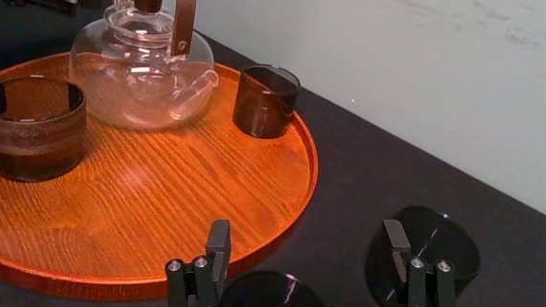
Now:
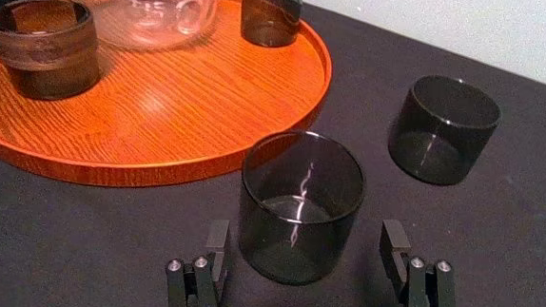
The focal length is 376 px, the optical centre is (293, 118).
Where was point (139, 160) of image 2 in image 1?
[105, 267]
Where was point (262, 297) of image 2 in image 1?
out of view
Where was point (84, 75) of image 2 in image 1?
[66, 158]
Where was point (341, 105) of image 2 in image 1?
[323, 214]
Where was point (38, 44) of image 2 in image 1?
[23, 131]
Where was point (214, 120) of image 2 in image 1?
[191, 222]
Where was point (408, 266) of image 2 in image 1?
on the gripper
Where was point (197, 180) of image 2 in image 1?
[162, 297]
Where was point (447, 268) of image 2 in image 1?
on the gripper
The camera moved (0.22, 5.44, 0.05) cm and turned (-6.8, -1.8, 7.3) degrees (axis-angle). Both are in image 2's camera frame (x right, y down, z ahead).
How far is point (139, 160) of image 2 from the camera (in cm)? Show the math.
Match in image 1: (105, 267)
Lens distortion: small
Corrected for the turn = (105, 267) rotated by (6.8, 1.8, -7.3) degrees = (143, 236)
Disparity in y = 236 − 160 = 76 px
Pixels from centre = 236 − 118 = 118 px
Depth = (focal length × move down − pixels from centre × move ahead) / disparity = (376 × 5.44 − 118 × 0.05) / 76 = (2045.44 − 5.9) / 76 = 2039.54 / 76 = 26.8 cm
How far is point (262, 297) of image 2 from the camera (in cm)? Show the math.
Match in image 1: out of view, so can't triangulate
Depth ≈ 20.0 cm
